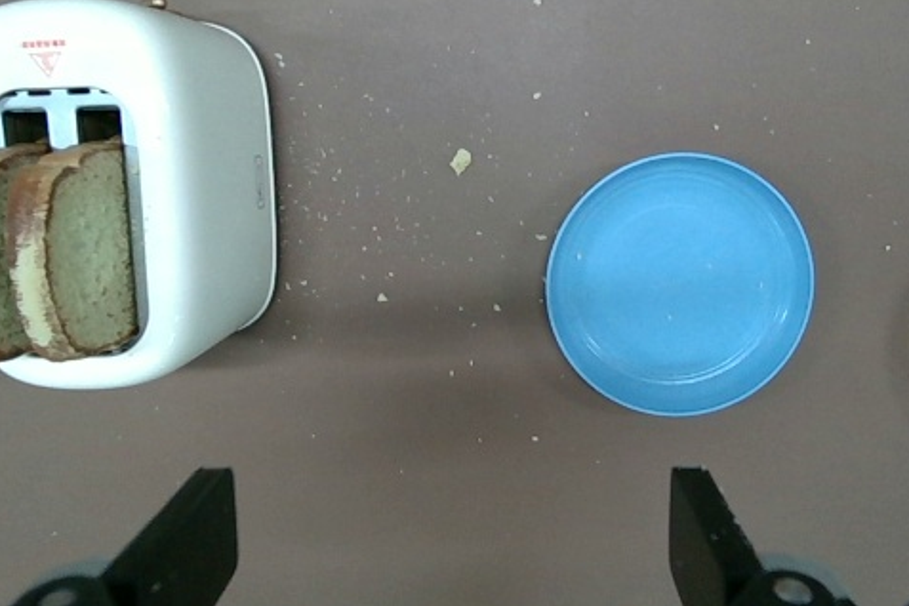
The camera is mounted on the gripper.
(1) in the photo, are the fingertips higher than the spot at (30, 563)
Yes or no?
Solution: Yes.
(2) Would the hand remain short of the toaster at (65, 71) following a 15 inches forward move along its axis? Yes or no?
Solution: No
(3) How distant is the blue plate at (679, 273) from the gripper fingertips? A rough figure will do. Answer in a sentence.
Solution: From the end effector fingertips to the blue plate at (679, 273) it is 43 centimetres.
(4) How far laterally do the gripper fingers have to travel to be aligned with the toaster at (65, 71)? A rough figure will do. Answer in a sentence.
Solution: To line the gripper up with the toaster at (65, 71), it needs to move 23 centimetres left.
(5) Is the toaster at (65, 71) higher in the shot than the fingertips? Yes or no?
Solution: Yes.
